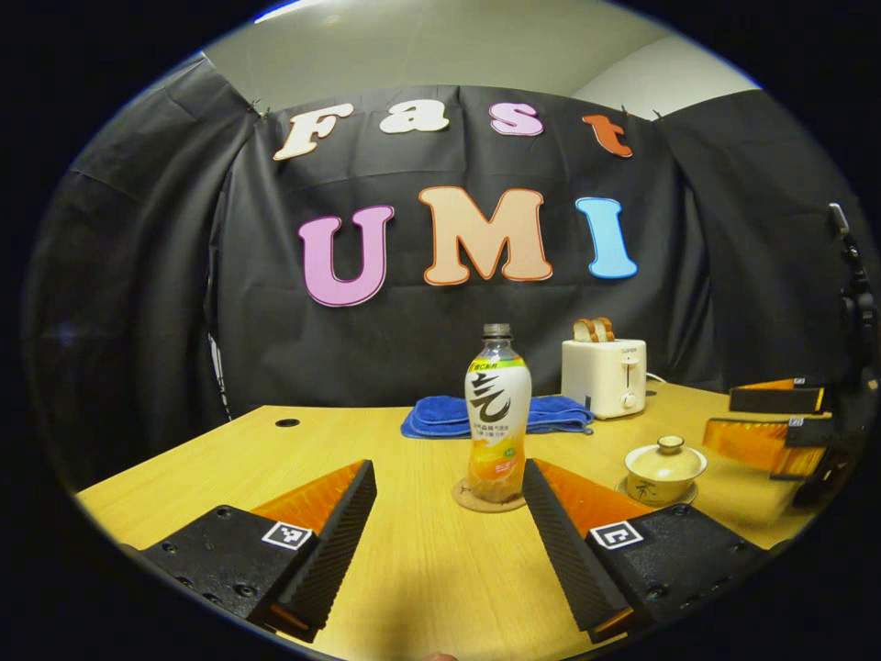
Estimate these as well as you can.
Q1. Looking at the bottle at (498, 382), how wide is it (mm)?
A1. approximately 53 mm

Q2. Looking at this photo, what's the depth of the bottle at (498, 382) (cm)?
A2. approximately 24.0 cm

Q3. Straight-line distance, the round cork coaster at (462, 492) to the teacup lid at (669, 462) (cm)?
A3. approximately 21.6 cm

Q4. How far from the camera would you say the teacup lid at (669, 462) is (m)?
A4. approximately 0.185 m

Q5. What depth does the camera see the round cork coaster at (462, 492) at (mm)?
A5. approximately 278 mm

